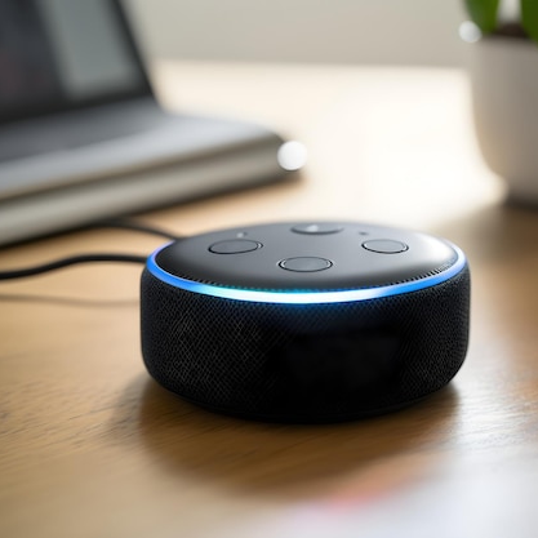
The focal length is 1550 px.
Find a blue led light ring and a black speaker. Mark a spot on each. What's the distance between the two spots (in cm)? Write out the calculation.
Blue led light ring: pixel (306, 294), depth ≈ 48.5 cm
Black speaker: pixel (306, 320), depth ≈ 48.2 cm
Offset in the image plane ≈ 0.8 cm
Depth offset = 48.5 - 48.2 = 0.3 cm
Straight-line distance = √(offset in the image plane² + depth offset²) = √(0.8² + 0.3²) = 0.9 cm
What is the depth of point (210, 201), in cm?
79.2
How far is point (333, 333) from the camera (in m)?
0.483
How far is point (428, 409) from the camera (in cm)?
51.2
